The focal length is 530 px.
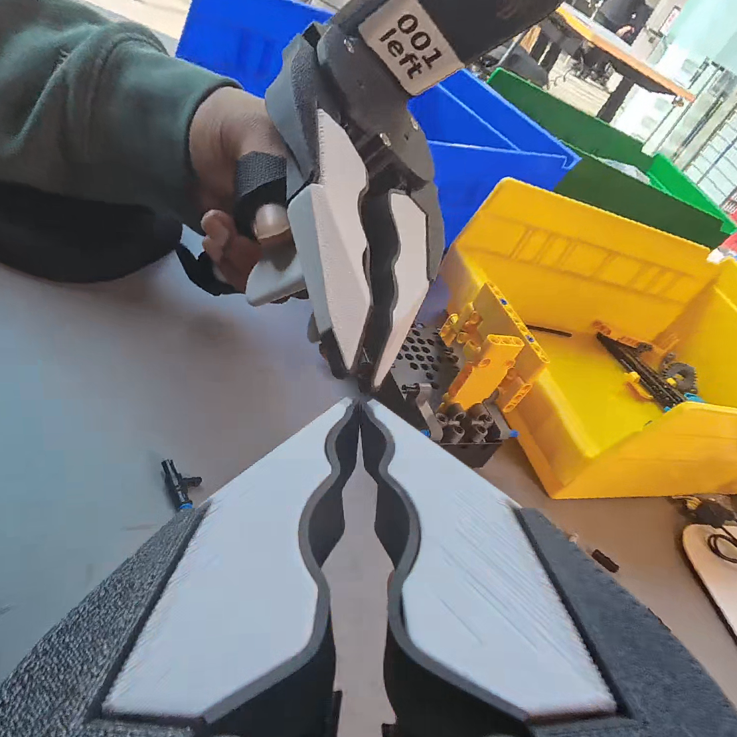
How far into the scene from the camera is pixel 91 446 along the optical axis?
0.748 ft

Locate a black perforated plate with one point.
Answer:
(419, 354)

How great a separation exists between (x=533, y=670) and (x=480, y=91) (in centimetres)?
62.7

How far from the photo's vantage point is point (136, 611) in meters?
0.071

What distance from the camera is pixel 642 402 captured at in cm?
46.0

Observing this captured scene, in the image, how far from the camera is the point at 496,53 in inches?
130.08

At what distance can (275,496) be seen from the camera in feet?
0.312

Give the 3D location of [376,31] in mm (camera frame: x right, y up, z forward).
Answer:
(4, 136, 253)

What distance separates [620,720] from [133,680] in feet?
0.195

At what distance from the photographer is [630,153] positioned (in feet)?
2.643

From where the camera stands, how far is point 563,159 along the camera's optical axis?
1.709 feet

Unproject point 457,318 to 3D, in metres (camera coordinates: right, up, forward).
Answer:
(0.058, 0.027, 0.358)

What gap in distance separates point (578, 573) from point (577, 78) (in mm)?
5712

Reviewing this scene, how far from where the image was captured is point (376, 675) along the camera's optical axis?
199 mm

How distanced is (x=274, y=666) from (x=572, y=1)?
6.271 m
